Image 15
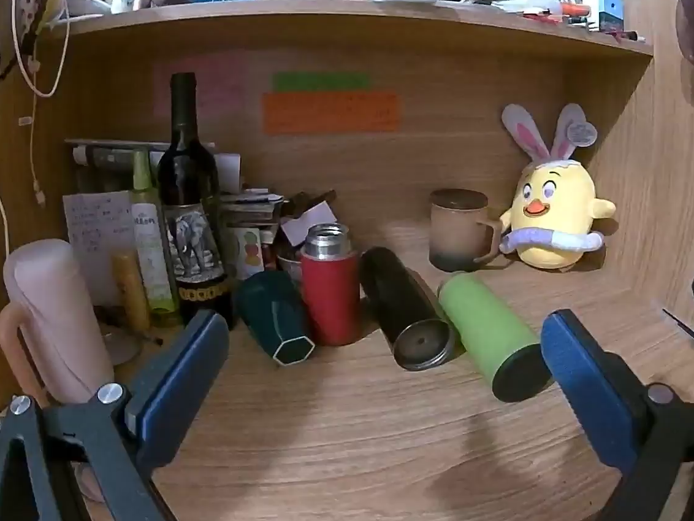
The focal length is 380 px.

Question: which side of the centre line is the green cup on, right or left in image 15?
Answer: right

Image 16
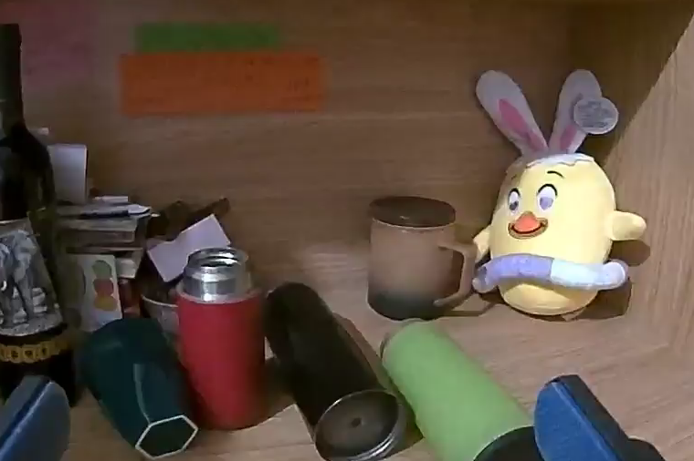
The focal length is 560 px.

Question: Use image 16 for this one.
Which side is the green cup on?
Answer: right

